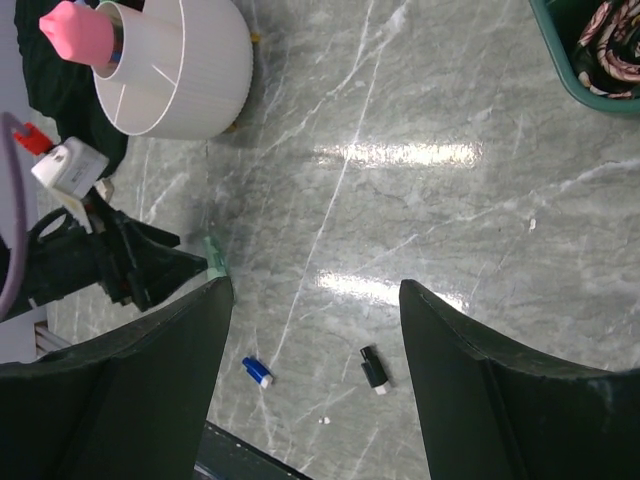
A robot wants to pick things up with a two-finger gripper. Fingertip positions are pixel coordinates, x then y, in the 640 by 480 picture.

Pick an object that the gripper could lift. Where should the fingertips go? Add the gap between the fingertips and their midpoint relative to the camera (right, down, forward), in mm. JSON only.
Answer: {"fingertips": [[238, 341], [282, 401]], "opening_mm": 82, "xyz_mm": [-74, 145, 428]}

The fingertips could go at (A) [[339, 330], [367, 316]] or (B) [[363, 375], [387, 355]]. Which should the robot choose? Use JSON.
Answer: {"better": "B", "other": "misses"}

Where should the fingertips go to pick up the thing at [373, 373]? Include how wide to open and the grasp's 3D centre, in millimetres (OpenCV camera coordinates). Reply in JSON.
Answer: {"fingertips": [[362, 375], [391, 362]], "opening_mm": 34, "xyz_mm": [43, 115, 343]}

